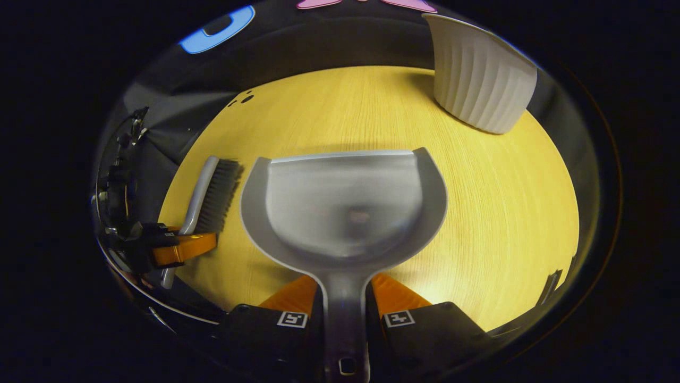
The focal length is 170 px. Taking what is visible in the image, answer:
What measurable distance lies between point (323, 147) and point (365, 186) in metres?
0.105

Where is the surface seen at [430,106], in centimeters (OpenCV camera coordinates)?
(16.8, -19.0, 24.5)

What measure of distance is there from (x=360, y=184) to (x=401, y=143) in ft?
0.338

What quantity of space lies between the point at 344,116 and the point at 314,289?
0.905ft

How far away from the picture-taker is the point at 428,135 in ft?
0.715

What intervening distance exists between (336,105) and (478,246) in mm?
338

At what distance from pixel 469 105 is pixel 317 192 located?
285mm

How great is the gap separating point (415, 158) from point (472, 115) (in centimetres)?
17.4

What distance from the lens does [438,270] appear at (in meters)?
0.145

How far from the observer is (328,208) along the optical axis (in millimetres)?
175

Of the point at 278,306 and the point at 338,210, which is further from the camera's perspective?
the point at 338,210

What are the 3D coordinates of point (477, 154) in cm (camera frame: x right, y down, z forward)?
(21.0, -7.2, 19.2)

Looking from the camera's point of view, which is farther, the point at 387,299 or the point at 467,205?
the point at 467,205

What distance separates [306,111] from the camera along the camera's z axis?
0.283 m

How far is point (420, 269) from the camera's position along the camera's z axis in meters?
0.150

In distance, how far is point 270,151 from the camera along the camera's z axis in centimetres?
25.4

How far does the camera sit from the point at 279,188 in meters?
0.185

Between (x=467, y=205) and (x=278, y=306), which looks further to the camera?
(x=467, y=205)

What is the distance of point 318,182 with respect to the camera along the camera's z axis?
183 millimetres

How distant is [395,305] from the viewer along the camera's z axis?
0.260 ft

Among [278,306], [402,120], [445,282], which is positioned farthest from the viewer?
[402,120]

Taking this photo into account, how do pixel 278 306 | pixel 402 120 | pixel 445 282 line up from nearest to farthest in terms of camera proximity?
pixel 278 306 < pixel 445 282 < pixel 402 120

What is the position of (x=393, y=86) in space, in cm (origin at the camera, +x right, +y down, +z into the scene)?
(11.4, -27.1, 28.6)
